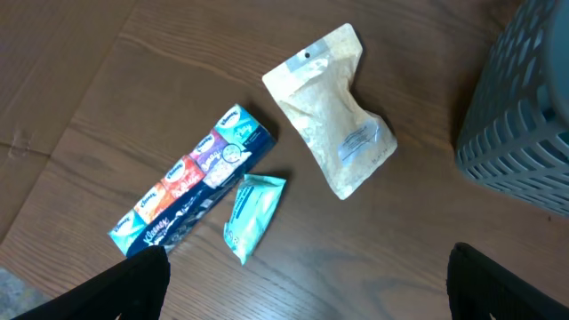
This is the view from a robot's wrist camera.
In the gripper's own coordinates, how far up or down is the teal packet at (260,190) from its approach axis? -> Down 139 mm.
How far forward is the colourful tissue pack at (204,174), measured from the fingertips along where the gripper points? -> 282 mm.
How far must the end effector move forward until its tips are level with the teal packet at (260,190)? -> 266 mm.
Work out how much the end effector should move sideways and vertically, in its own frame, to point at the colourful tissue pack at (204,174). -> Left 114 mm, down 123 mm.
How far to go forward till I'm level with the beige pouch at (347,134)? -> 303 mm.
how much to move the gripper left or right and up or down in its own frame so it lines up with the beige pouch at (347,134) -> Right 83 mm, down 72 mm.
